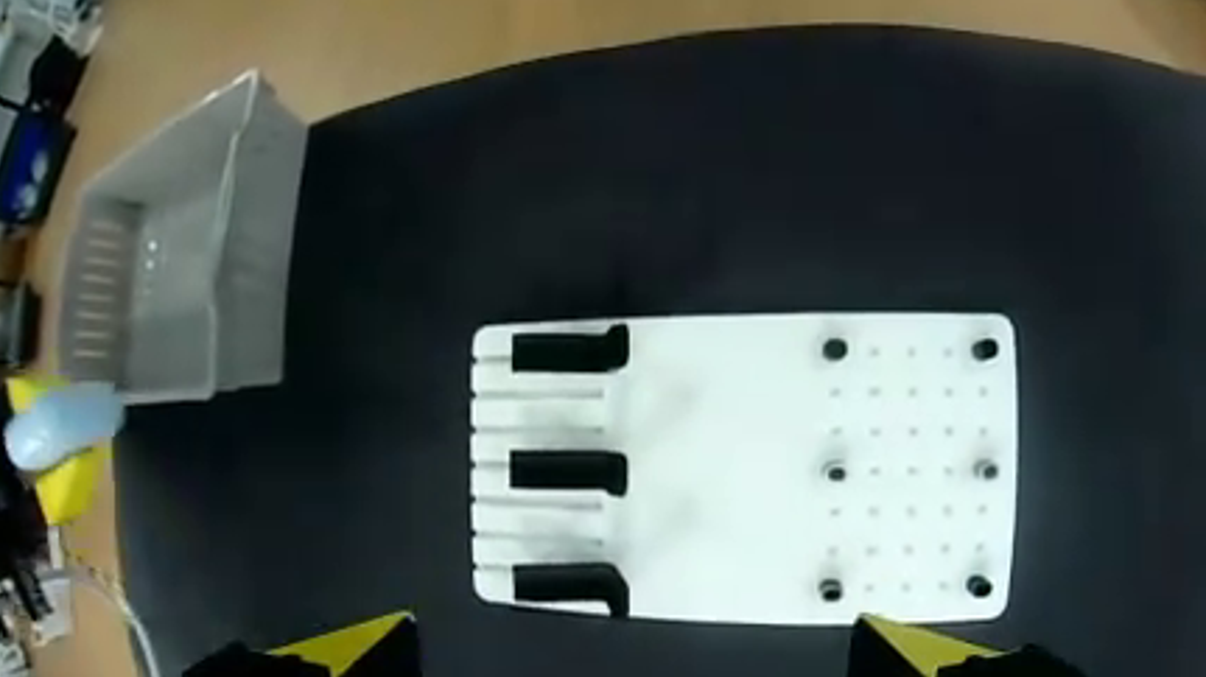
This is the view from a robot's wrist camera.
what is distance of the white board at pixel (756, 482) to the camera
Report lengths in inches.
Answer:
11.6in.
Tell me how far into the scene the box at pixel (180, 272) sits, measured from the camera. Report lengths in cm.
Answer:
41.7cm.
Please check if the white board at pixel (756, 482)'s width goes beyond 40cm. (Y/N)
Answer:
N.
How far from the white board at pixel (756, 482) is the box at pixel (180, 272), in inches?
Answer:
21.5in.
